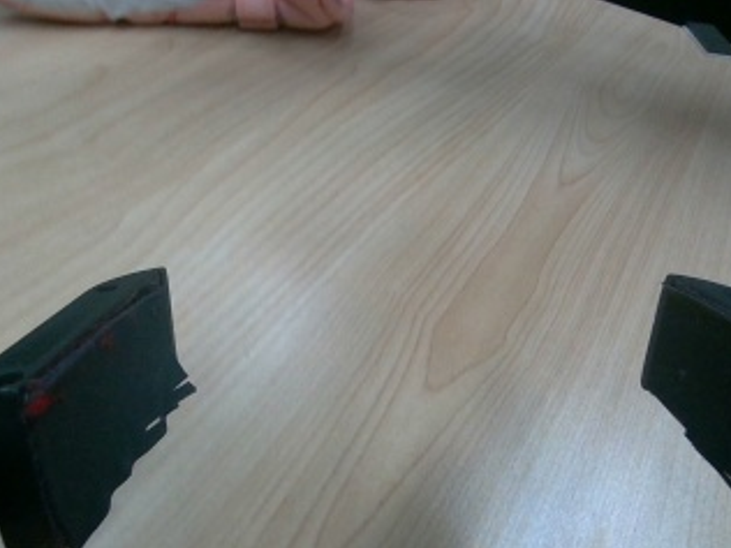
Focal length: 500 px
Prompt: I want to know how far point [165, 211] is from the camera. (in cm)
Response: 19.4cm

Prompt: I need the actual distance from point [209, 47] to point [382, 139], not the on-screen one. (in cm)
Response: 12.0cm

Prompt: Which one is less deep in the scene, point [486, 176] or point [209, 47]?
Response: point [486, 176]

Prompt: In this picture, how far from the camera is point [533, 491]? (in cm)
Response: 14.0cm

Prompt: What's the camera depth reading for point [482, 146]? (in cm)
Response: 24.4cm

